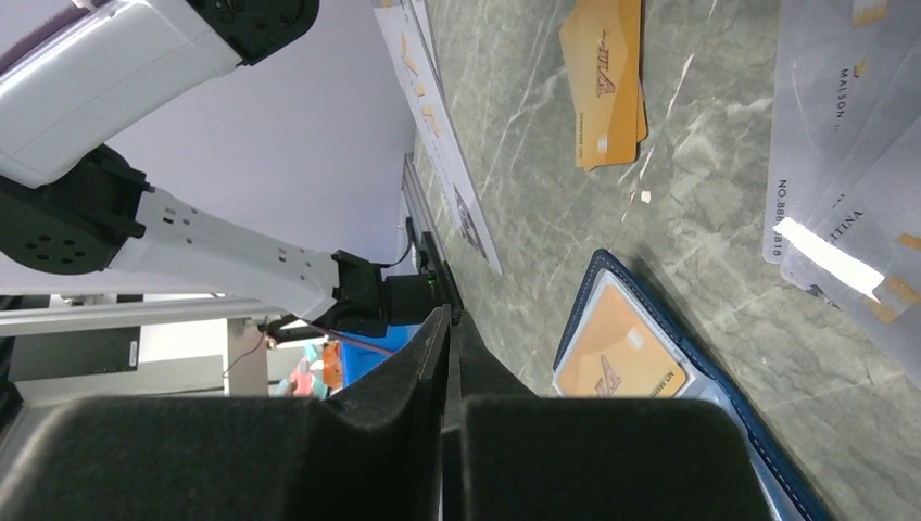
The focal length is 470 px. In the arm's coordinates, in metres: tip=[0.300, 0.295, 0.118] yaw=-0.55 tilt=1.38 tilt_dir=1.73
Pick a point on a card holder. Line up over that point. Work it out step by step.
Card holder: at (794, 499)
Going straight down, the gripper lands at: (721, 304)
Error right in the picture ≈ 0.034 m
Error up in the picture ≈ -0.058 m
Picture right, in the arm's axes = (cos(yaw), sin(yaw)) = (cos(-0.55), sin(-0.55)) = (0.853, -0.523)
Picture up, in the arm's axes = (-sin(yaw), cos(yaw)) = (0.523, 0.853)
Move = error right × picture right + error up × picture up = 0.034 × (0.853, -0.523) + (-0.058) × (0.523, 0.853) = (-0.001, -0.067) m
Goal = tip + move = (0.300, 0.295) + (-0.001, -0.067) = (0.299, 0.228) m
Length of the move = √((-0.001)² + (-0.067)²) = 0.067 m
Lined up already (within 0.02 m)? 0.067 ≥ 0.02, so no
